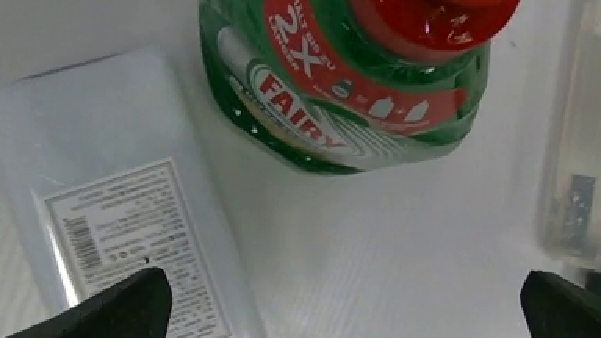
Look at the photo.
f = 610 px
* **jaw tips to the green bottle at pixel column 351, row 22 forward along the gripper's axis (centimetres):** 1.6
